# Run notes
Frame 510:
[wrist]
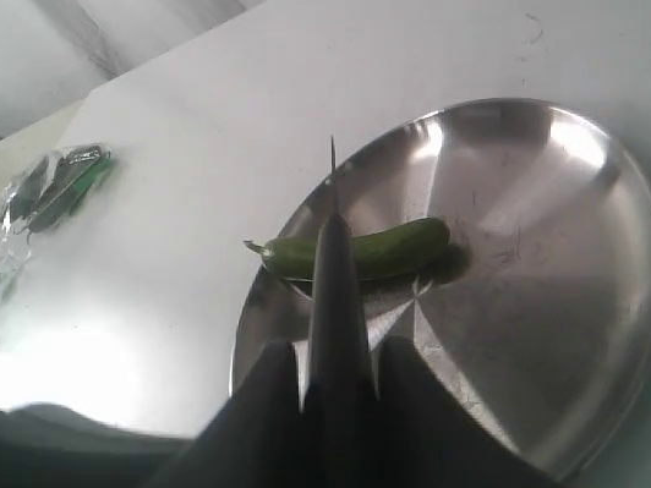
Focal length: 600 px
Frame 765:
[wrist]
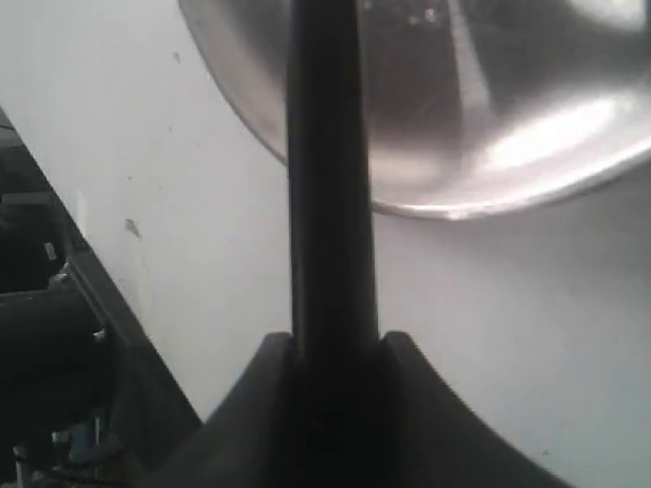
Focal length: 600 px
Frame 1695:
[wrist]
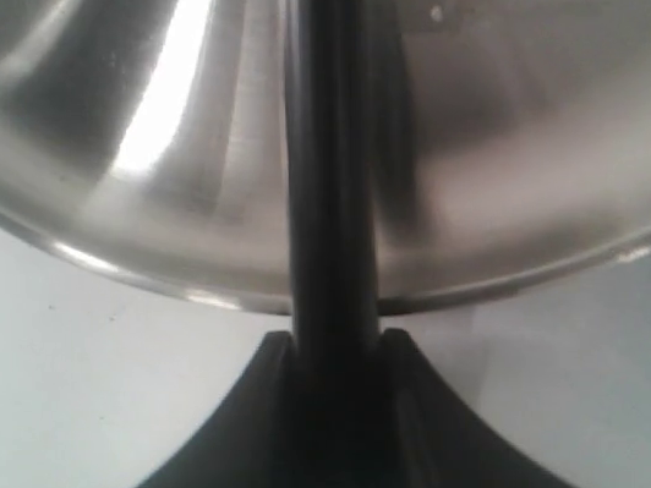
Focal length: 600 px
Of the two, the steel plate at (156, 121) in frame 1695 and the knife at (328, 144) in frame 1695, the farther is the steel plate.
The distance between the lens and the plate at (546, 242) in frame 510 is 31.0 centimeters.
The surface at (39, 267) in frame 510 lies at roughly 77.4 centimeters from the camera.
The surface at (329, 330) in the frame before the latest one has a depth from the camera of 10.4 centimeters.
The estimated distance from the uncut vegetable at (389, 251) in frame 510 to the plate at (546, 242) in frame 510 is 8.4 centimeters.
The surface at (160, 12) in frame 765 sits 29.5 centimeters from the camera.
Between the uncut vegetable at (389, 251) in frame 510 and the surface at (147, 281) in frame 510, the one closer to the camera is the uncut vegetable at (389, 251) in frame 510.
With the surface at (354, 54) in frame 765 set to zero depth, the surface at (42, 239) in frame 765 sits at 235.3 centimeters.
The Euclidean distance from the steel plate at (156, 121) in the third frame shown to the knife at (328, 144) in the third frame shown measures 4.5 centimeters.
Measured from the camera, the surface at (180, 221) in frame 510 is 59.5 centimeters away.
